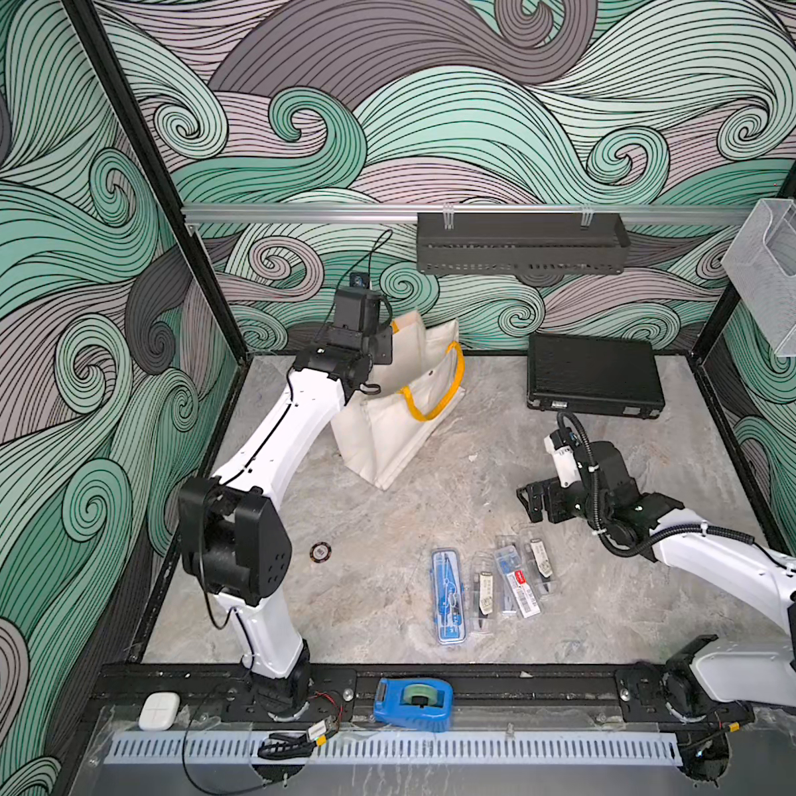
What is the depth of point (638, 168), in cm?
92.1
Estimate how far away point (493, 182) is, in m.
0.94
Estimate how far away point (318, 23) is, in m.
0.75
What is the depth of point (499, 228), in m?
0.97
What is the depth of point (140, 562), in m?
0.88
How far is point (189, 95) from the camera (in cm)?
82.2
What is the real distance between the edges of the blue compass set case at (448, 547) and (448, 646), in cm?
16.2
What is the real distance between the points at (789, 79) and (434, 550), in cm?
101.3
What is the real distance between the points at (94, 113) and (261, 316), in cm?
51.2
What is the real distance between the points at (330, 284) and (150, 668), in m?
0.81
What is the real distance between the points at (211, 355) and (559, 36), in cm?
96.1
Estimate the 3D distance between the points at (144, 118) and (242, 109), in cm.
17.7
